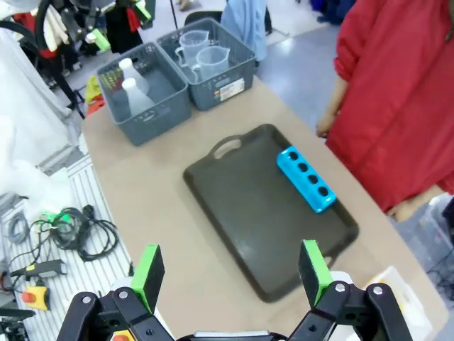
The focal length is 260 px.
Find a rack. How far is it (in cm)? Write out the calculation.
Pixel: (306, 179)
Edges: (282, 151), (328, 207)
Span in pixels = √((328 - 282)² + (207 - 151)²) = 72 px
True span ≈ 17.4 cm
Distance = focal length · true span / span in pixels = 260 · 17.4 / 72 = 62.8 cm
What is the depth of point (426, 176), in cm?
50.4
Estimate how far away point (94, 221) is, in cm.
75.2
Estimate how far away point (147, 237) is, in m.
0.61
